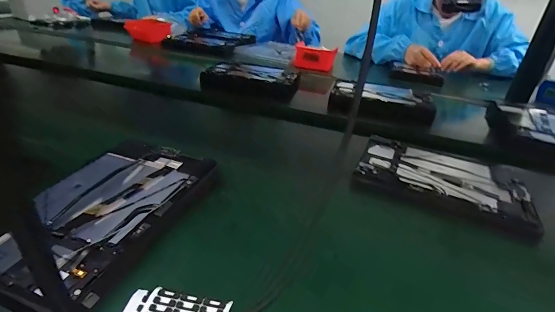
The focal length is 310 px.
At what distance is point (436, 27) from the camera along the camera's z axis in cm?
112.7

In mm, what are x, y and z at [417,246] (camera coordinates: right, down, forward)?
(203, 131, 456)

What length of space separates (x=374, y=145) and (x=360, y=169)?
95 mm

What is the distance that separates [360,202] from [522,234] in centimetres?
20.2

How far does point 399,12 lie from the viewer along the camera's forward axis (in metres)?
1.17

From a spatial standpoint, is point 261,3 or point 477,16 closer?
point 477,16

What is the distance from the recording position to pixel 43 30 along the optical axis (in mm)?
1286

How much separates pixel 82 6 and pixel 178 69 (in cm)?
96.7

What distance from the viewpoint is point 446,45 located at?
1.16m

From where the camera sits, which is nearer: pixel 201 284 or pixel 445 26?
pixel 201 284

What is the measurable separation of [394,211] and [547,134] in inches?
16.87

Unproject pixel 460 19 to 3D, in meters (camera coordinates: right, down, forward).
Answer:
(0.642, -0.479, 1.101)

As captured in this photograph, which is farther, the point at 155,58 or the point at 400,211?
the point at 155,58

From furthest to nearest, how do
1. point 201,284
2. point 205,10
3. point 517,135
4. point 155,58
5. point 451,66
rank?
point 205,10, point 155,58, point 451,66, point 517,135, point 201,284

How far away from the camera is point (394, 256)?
1.518 feet

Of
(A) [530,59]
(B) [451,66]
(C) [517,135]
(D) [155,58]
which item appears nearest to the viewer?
(C) [517,135]

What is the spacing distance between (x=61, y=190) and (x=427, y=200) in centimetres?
47.4

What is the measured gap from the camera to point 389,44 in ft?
3.54

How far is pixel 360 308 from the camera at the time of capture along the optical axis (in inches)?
17.82

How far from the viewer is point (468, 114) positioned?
3.708 feet

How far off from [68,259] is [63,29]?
1.38 meters

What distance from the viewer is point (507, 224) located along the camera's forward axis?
0.41 metres

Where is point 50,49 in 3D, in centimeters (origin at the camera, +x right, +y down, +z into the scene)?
(-102.9, -48.4, 142.6)
